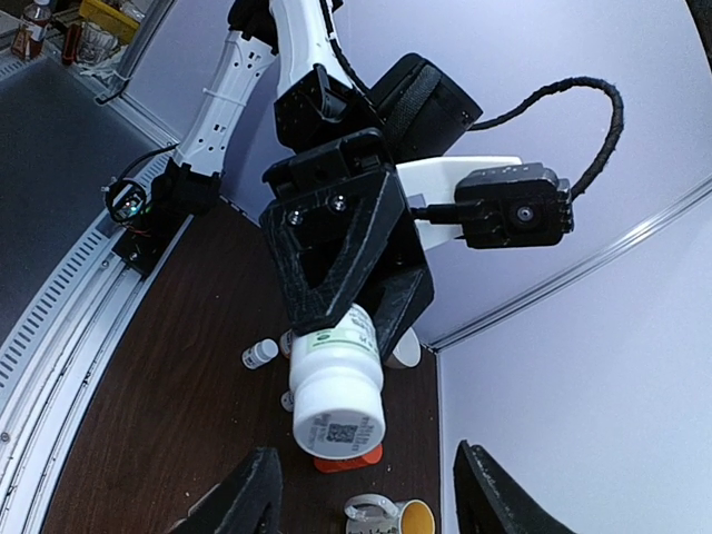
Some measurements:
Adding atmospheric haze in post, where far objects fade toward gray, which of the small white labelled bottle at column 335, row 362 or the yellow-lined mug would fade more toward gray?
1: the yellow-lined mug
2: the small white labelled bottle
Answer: 1
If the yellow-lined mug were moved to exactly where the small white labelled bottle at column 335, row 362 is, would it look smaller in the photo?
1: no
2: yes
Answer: 1
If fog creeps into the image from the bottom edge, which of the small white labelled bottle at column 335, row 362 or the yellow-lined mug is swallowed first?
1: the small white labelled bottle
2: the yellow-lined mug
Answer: 2
